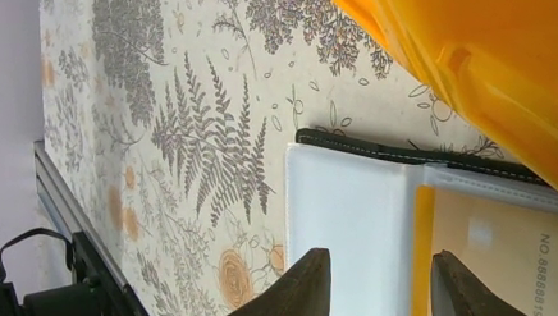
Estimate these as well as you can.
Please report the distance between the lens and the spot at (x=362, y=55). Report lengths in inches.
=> approx. 8 in
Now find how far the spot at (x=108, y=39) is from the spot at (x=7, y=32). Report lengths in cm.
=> approx. 29 cm
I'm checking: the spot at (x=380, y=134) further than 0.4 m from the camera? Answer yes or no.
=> no
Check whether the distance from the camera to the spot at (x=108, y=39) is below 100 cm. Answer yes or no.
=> yes
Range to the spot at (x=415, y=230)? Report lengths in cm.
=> approx. 18 cm
